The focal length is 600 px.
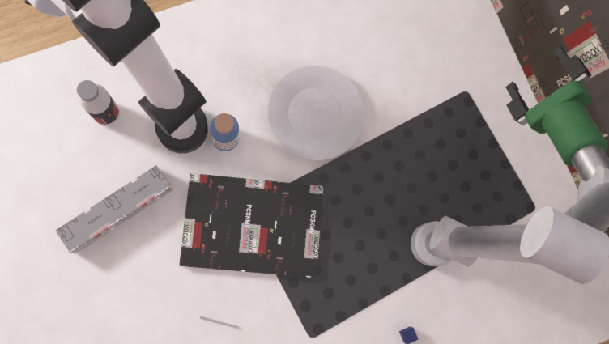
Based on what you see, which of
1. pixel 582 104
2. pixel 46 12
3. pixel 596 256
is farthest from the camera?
pixel 582 104

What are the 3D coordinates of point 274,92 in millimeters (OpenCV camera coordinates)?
(-54, -141, 1070)

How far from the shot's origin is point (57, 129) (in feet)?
3.388

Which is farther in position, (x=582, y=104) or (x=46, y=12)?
(x=582, y=104)

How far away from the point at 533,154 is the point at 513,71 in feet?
0.526

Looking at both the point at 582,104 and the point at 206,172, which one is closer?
the point at 582,104

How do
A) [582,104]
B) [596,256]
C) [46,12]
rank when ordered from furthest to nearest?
1. [582,104]
2. [46,12]
3. [596,256]

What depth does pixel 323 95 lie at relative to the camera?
1090 millimetres

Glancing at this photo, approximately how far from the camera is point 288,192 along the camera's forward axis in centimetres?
104.6

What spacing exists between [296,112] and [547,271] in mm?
531

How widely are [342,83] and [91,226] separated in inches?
19.58

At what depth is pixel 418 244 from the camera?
1034mm

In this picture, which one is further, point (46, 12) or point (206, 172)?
point (206, 172)

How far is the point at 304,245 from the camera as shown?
103.5 centimetres

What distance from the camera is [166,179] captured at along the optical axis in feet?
3.375

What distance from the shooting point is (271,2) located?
1112mm

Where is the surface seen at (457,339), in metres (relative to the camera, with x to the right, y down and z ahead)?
(0.264, 0.290, 1.052)

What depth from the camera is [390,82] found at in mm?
1113

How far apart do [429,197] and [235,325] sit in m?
0.407

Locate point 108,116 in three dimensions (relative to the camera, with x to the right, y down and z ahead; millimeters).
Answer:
(-324, -92, 990)

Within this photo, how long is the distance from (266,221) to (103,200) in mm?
273

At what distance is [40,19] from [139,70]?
4.799 ft

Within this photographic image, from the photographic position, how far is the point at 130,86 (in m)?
1.058
